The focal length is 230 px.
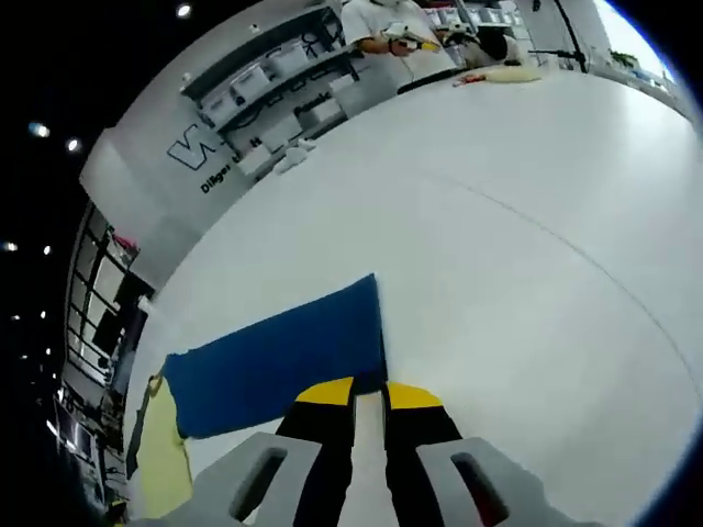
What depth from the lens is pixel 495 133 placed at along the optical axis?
10.24 inches

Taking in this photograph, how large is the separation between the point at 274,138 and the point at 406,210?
2095 mm

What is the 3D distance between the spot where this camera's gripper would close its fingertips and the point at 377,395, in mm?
24

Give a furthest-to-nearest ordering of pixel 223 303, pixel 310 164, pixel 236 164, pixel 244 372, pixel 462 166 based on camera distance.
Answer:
1. pixel 236 164
2. pixel 310 164
3. pixel 223 303
4. pixel 462 166
5. pixel 244 372

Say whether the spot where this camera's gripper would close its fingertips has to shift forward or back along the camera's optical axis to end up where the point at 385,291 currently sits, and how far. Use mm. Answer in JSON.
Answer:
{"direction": "forward", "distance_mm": 60}

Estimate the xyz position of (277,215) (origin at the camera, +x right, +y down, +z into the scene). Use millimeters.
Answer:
(-176, -120, 438)

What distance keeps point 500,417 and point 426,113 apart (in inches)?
23.14

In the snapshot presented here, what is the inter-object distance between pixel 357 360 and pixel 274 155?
6.507ft

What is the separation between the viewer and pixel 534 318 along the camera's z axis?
0.114m

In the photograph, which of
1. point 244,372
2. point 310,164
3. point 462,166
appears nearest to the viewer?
point 244,372

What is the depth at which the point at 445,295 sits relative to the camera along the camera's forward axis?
158 mm

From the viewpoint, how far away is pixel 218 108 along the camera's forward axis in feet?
4.047

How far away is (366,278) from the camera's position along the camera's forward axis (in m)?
0.202

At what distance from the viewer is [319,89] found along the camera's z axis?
6.089ft

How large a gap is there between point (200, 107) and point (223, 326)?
209.5 cm

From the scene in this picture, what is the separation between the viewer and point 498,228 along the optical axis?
6.58 inches

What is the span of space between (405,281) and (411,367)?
0.070 m

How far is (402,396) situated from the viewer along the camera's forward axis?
3.40 inches

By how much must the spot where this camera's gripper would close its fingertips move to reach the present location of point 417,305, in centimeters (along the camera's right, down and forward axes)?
(2.7, -3.3, 3.7)

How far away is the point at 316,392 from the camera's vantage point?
90 mm

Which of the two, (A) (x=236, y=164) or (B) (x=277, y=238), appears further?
(A) (x=236, y=164)

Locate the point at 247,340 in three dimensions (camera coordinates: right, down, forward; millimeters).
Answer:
(-132, 74, 233)

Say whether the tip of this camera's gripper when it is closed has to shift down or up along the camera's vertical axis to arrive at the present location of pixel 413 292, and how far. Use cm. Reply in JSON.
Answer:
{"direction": "up", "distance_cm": 4.2}

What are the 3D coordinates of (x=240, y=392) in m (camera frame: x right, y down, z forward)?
(-0.126, 0.119, 0.190)

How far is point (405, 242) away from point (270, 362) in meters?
0.169

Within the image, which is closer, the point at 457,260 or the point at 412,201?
the point at 457,260

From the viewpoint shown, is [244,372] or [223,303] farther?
[223,303]
